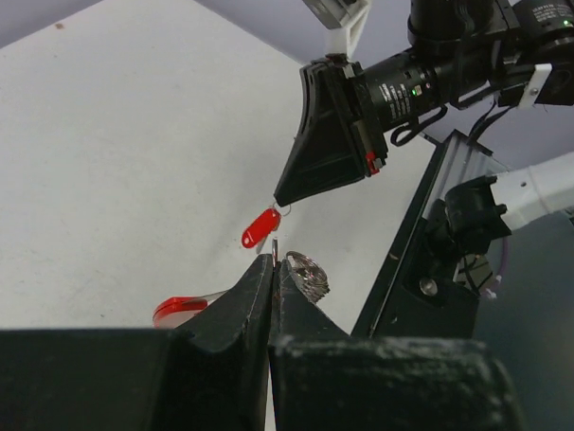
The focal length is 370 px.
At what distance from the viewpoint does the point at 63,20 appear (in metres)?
0.667

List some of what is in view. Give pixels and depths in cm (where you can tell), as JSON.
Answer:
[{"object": "keyring", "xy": [307, 277]}, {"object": "red tag", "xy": [260, 227], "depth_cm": 36.1}]

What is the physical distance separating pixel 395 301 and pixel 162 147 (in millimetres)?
424

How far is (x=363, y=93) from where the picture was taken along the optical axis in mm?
287

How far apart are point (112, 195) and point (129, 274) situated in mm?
122

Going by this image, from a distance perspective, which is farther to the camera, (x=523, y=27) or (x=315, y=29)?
(x=315, y=29)

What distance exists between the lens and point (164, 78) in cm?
65.7

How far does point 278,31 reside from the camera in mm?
813

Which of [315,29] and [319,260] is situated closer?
[319,260]

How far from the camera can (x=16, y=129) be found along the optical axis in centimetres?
53.1

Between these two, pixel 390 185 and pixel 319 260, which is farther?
pixel 390 185

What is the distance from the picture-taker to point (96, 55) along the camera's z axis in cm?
64.3

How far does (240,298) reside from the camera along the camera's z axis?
3.86 inches

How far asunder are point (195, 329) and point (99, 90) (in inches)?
25.31

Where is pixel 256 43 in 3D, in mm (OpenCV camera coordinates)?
(-64, -357, 776)

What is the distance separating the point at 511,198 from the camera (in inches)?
18.23

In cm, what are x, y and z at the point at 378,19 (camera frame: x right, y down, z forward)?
(17.1, -36.7, 70.0)

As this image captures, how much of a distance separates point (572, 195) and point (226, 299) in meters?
0.489
